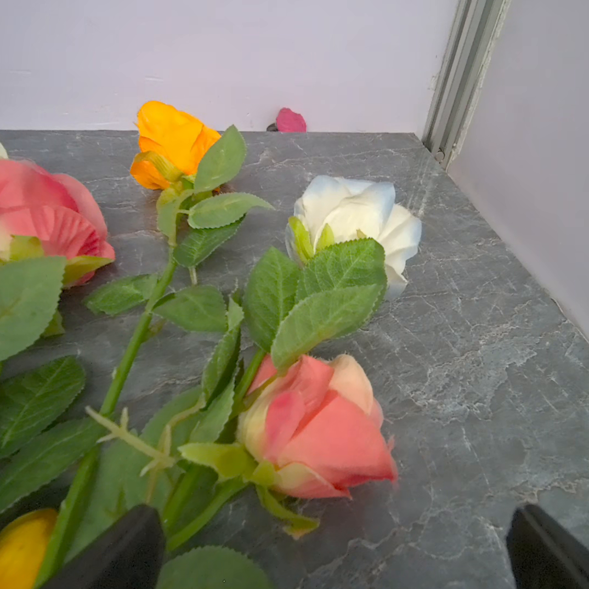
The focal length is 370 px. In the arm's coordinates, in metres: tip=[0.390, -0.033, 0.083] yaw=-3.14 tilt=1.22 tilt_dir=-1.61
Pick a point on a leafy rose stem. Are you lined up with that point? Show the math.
Leafy rose stem: pixel (75, 502)
Going straight down, the gripper lands at: (313, 584)
Offset right in the image ≈ -0.085 m
Offset up in the image ≈ 0.014 m
Image right, in the arm's axes = (cos(yaw), sin(yaw)) = (cos(-3.14), sin(-3.14)) = (-1.000, -0.002)
Image up, in the arm's axes = (-sin(yaw), cos(yaw)) = (0.002, -1.000)
Move = offset right * image right + offset up * image up = -0.085 * (-1.000, -0.002) + 0.014 * (0.002, -1.000) = (0.085, -0.014) m
Target = tip + move = (0.390, -0.033) + (0.085, -0.014) = (0.475, -0.047) m
Length of the move = sqrt(0.085^2 + (-0.014)^2) = 0.086 m
Lined up (within 0.02 m)? 0.086 >= 0.02, so no
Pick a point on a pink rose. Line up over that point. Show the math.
Pink rose: pixel (309, 427)
Going straight down, the gripper lands at: (313, 584)
Offset right in the image ≈ -0.007 m
Offset up in the image ≈ 0.037 m
Image right, in the arm's axes = (cos(yaw), sin(yaw)) = (cos(-3.14), sin(-3.14)) = (-1.000, -0.002)
Image up, in the arm's axes = (-sin(yaw), cos(yaw)) = (0.002, -1.000)
Move = offset right * image right + offset up * image up = -0.007 * (-1.000, -0.002) + 0.037 * (0.002, -1.000) = (0.007, -0.037) m
Target = tip + move = (0.390, -0.033) + (0.007, -0.037) = (0.397, -0.070) m
Length of the move = sqrt(0.007^2 + (-0.037)^2) = 0.038 m
Lined up before the move (within 0.02 m)? 0.038 >= 0.02, so no
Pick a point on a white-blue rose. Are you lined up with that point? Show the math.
White-blue rose: pixel (342, 210)
Going straight down, the gripper lands at: (313, 584)
Offset right in the image ≈ 0.004 m
Offset up in the image ≈ 0.152 m
Image right, in the arm's axes = (cos(yaw), sin(yaw)) = (cos(-3.14), sin(-3.14)) = (-1.000, -0.002)
Image up, in the arm's axes = (-sin(yaw), cos(yaw)) = (0.002, -1.000)
Move = offset right * image right + offset up * image up = 0.004 * (-1.000, -0.002) + 0.152 * (0.002, -1.000) = (-0.004, -0.152) m
Target = tip + move = (0.390, -0.033) + (-0.004, -0.152) = (0.386, -0.185) m
Length of the move = sqrt((-0.004)^2 + (-0.152)^2) = 0.152 m
Lined up (within 0.02 m)? 0.152 >= 0.02, so no
